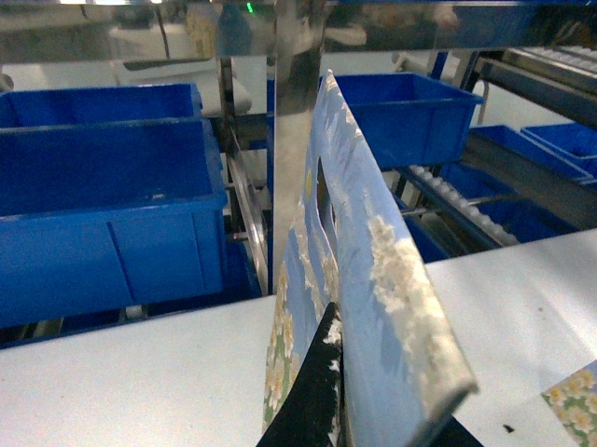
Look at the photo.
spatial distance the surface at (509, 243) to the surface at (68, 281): 72 centimeters
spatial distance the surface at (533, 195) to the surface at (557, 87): 26 centimeters
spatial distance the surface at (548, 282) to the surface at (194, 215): 53 centimeters
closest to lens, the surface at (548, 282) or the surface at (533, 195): the surface at (548, 282)
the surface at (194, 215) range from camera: 47 centimeters
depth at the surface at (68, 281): 47 centimeters
